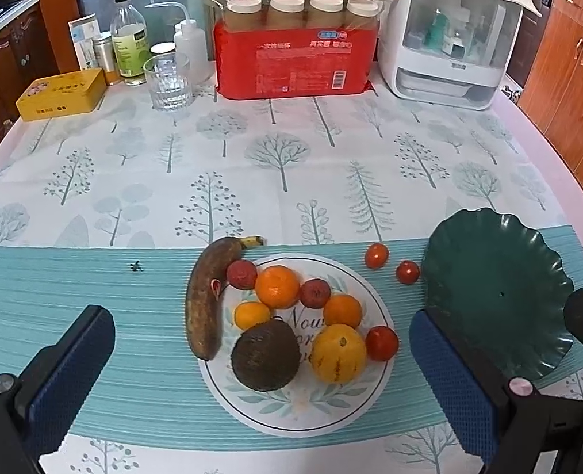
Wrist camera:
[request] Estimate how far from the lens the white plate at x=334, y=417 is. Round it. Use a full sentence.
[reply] The white plate at x=334, y=417 sits 31 cm from the camera.
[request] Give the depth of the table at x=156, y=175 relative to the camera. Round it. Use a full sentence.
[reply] The table at x=156, y=175 lies at roughly 47 cm from the camera.
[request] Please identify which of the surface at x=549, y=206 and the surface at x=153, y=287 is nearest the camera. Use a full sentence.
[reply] Measured from the camera, the closer of the surface at x=549, y=206 and the surface at x=153, y=287 is the surface at x=153, y=287.
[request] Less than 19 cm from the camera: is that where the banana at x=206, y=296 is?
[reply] Nope.
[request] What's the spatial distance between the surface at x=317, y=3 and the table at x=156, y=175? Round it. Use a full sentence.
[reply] Taking depth into account, the surface at x=317, y=3 and the table at x=156, y=175 are 37 cm apart.
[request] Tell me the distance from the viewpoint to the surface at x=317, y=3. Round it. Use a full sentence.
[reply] The surface at x=317, y=3 is at a depth of 47 cm.
